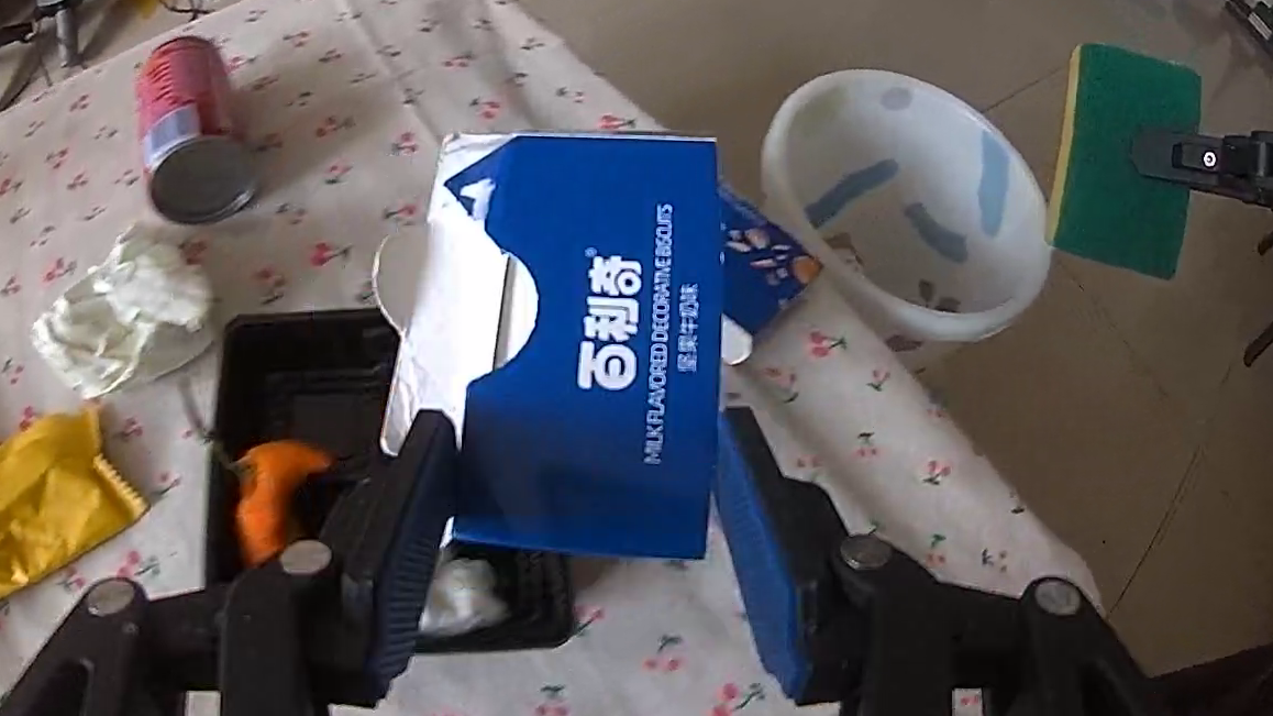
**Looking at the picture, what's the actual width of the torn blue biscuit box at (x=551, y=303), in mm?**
About 65 mm

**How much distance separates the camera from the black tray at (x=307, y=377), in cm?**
About 23.1 cm

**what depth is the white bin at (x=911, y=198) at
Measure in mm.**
About 457 mm

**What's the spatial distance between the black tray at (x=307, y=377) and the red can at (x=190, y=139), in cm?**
About 11.0 cm

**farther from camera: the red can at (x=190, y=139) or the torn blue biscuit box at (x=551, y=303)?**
The red can

